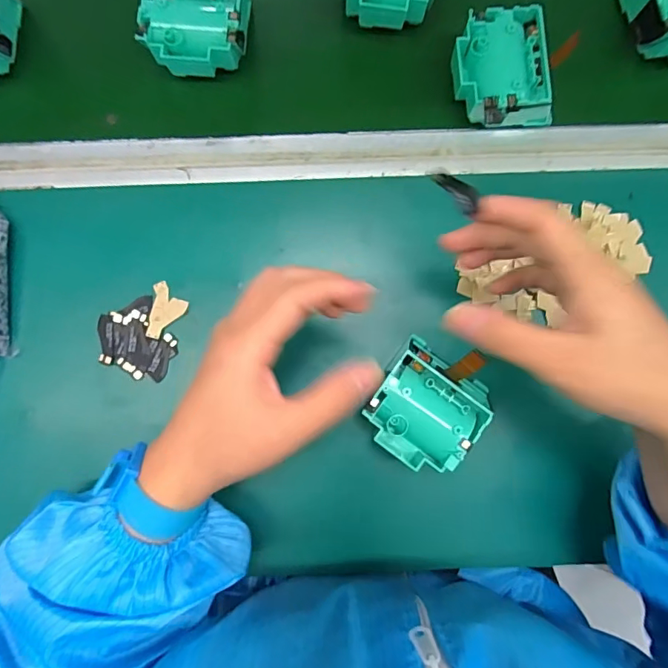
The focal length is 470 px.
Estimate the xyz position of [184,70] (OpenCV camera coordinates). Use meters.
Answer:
(-0.117, -0.205, 0.363)

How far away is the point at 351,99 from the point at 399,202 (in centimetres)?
10.6

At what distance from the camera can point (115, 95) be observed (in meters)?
0.391

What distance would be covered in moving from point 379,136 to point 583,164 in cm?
16.5

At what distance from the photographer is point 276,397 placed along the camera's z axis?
23.9 centimetres

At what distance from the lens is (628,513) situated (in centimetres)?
29.6

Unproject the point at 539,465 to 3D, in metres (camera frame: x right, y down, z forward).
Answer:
(0.167, 0.107, 0.387)

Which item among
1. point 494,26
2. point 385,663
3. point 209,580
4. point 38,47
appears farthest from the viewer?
point 38,47

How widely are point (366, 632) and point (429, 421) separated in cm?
13.1

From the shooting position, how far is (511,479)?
1.301ft

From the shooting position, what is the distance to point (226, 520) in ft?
1.003

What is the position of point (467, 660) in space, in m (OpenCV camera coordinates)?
(0.062, 0.153, 0.223)

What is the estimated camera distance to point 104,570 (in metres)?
0.247

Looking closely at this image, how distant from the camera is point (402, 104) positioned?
0.394 metres

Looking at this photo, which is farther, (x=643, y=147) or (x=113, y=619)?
(x=643, y=147)

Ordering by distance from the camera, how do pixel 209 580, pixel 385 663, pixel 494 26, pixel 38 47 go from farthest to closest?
pixel 38 47, pixel 494 26, pixel 209 580, pixel 385 663

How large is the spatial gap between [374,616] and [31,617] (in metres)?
0.187

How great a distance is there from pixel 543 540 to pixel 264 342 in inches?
11.73

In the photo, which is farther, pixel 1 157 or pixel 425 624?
pixel 1 157

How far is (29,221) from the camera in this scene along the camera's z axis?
367 millimetres

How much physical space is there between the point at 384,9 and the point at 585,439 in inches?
14.25

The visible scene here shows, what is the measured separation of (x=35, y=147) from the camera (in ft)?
1.228

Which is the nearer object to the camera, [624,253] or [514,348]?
[514,348]
